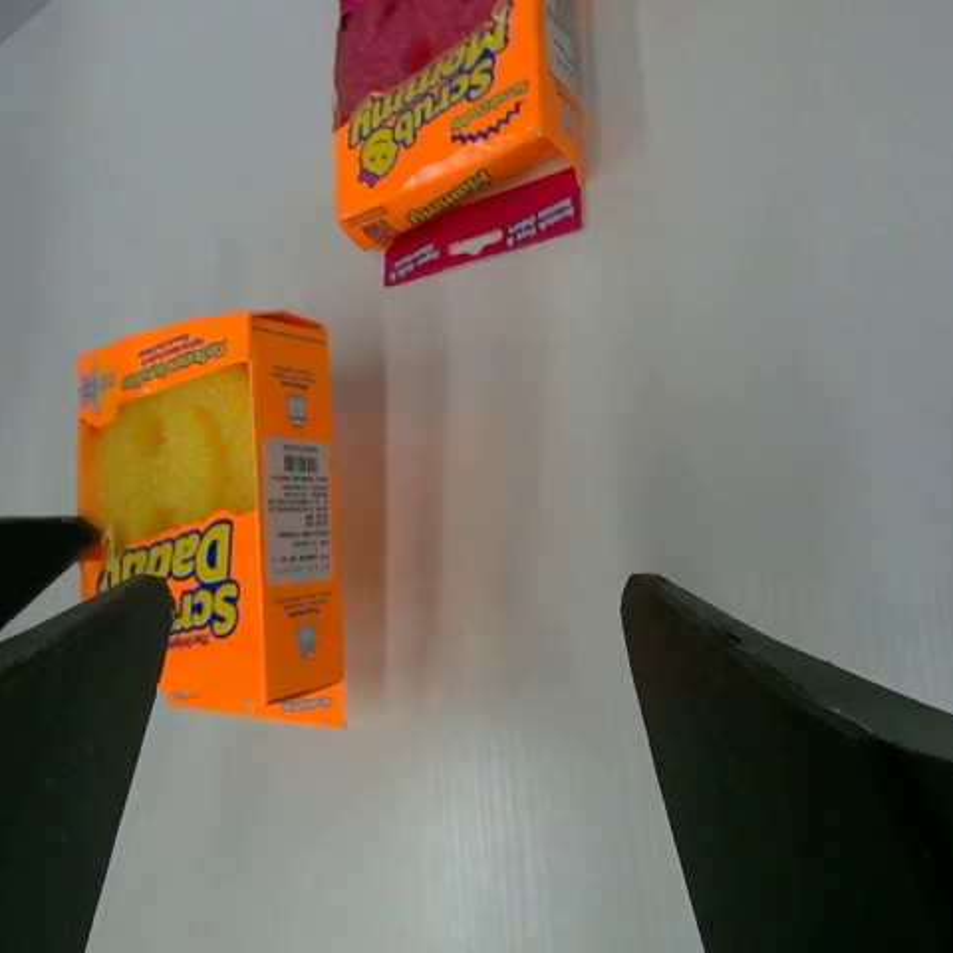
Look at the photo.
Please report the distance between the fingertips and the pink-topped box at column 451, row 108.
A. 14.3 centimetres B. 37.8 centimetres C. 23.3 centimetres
C.
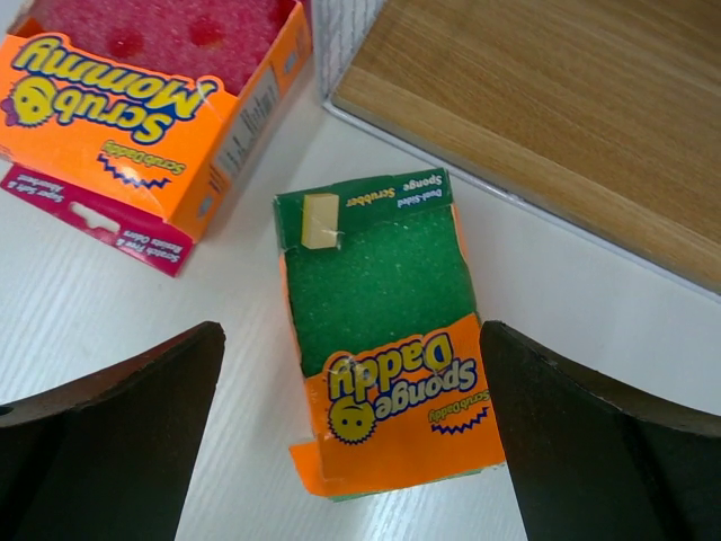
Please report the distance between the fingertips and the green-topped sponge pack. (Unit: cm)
2.0 centimetres.
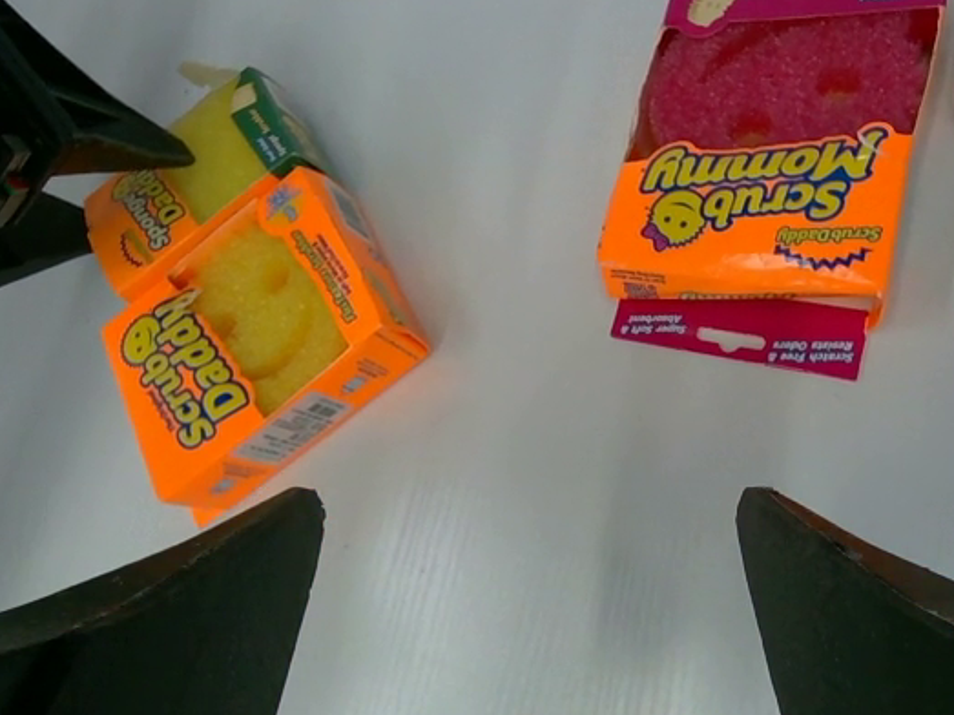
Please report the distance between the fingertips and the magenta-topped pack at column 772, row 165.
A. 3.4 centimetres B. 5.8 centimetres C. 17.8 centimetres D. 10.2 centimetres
C.
